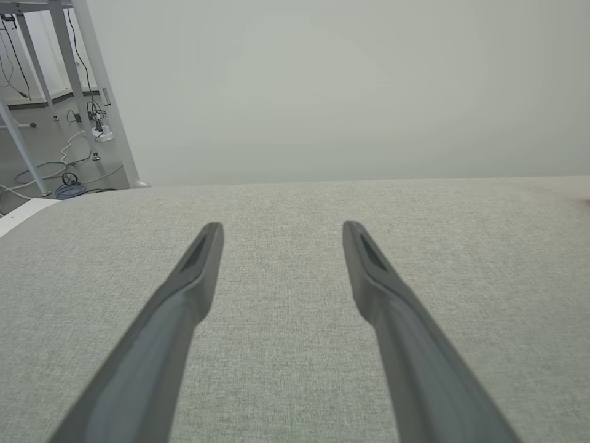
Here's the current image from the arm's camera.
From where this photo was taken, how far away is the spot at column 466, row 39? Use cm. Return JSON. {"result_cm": 53.1}
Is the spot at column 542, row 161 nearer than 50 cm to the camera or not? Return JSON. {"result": false}
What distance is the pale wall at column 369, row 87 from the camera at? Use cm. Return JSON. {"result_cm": 57.4}
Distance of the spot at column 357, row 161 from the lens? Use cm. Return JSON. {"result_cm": 66.6}
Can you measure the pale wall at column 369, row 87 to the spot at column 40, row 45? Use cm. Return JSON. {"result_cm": 276.7}
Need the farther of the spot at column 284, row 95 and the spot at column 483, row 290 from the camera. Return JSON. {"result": "spot at column 284, row 95"}
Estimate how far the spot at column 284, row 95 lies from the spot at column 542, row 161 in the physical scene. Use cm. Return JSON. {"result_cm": 58.7}
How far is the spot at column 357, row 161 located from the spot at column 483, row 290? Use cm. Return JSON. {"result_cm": 45.6}
